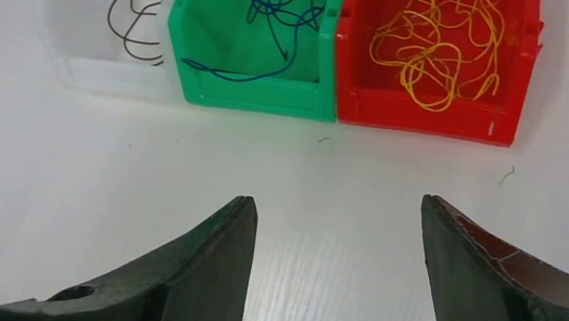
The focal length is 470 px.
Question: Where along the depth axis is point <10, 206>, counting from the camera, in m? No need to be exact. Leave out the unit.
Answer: 0.43

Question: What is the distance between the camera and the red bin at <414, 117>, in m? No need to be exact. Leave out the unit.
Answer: 0.31

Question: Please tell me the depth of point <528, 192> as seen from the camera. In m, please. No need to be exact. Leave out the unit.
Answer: 0.30

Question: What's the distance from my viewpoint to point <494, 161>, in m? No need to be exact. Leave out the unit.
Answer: 0.32

